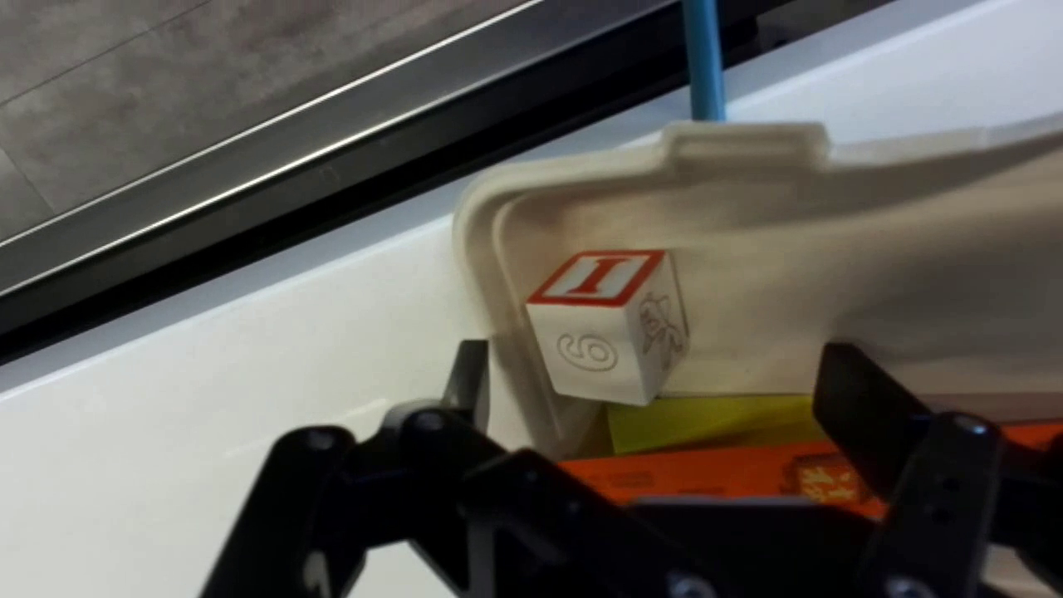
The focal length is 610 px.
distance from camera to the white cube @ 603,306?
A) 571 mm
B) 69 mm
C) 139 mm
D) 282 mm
C) 139 mm
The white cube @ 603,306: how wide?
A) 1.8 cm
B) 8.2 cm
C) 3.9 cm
C) 3.9 cm
